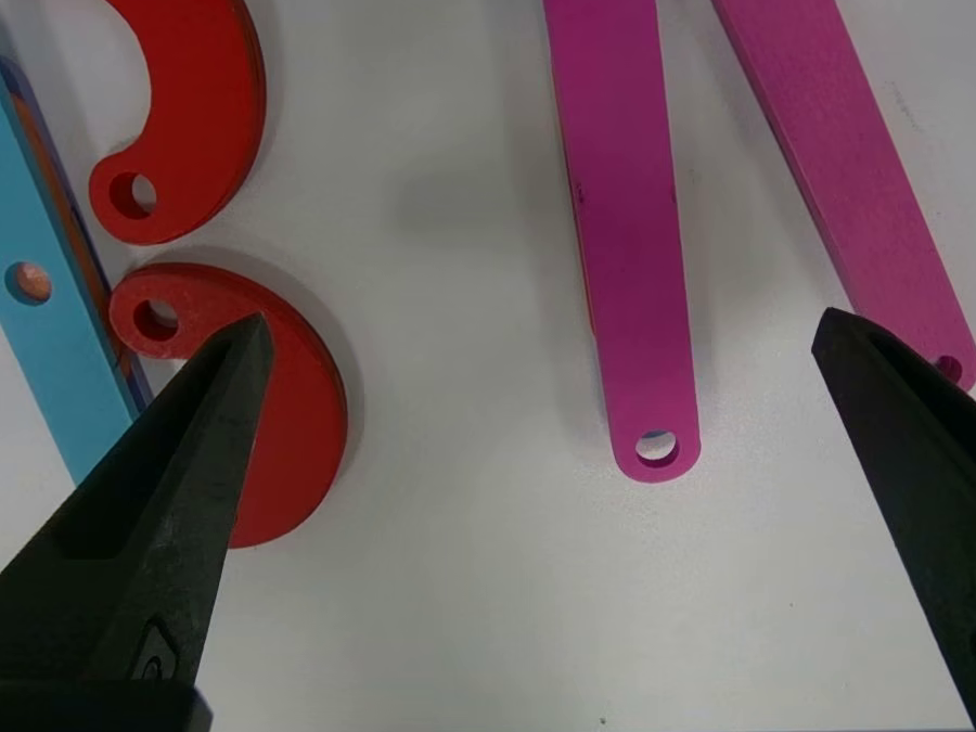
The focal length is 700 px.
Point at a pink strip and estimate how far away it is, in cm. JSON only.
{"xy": [780, 16], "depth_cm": 13.0}
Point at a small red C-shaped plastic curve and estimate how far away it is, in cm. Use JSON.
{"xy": [192, 152], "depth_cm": 14.1}
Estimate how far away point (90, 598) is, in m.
0.07
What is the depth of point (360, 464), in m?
0.17
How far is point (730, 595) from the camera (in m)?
0.19
